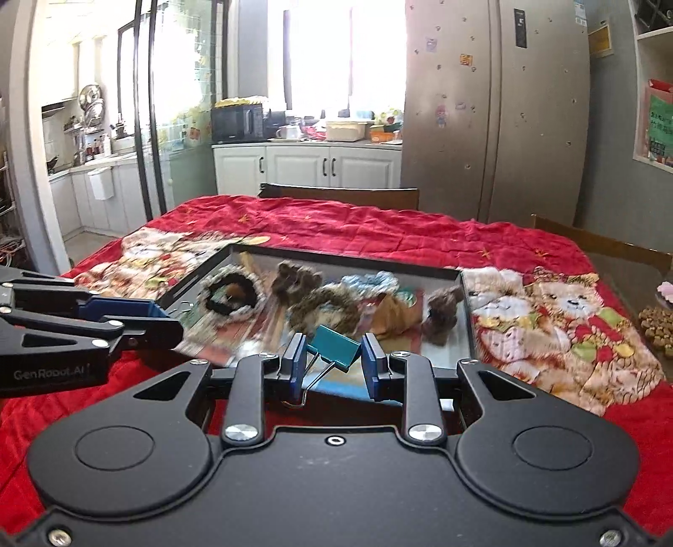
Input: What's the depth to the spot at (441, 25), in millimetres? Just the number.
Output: 1038
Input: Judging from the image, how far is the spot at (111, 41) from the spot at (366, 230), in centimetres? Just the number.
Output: 436.9
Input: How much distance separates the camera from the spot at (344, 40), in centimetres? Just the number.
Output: 189.5
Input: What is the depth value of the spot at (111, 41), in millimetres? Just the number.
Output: 2387
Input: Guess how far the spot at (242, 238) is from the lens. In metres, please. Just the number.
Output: 0.557
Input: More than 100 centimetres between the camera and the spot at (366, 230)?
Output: Nope.
